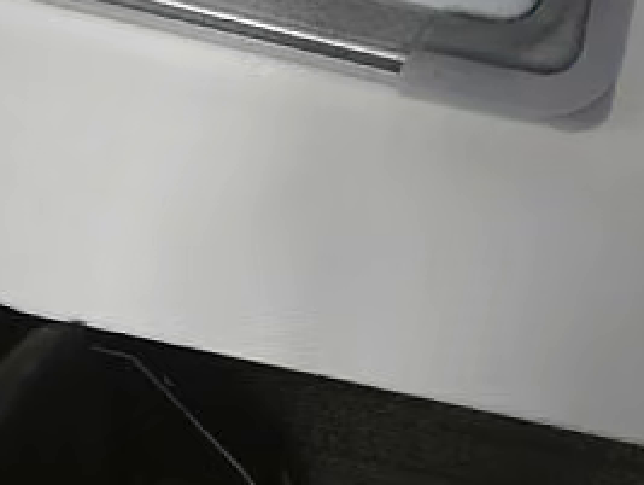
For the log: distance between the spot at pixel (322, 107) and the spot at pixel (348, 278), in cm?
4.0 centimeters
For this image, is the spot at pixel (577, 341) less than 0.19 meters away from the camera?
no
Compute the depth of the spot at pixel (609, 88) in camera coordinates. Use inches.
9.9 inches
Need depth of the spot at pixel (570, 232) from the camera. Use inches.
10.5 inches
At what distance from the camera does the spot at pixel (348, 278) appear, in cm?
27.0 centimeters
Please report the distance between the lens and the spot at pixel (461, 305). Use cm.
26.9 centimeters
